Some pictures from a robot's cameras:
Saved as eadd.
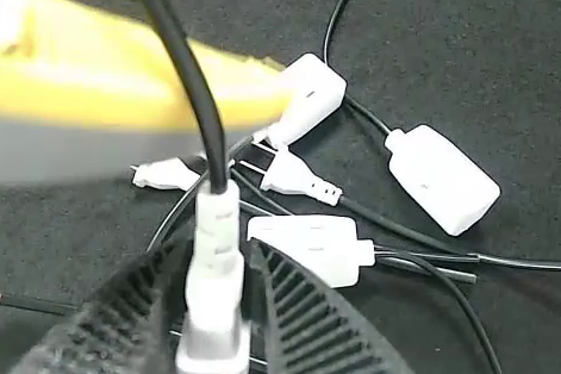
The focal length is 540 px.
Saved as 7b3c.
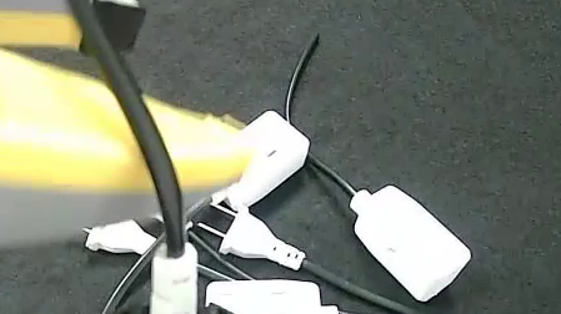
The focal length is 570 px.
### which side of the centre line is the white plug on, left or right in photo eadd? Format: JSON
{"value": "right"}

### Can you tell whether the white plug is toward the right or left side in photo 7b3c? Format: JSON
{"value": "right"}

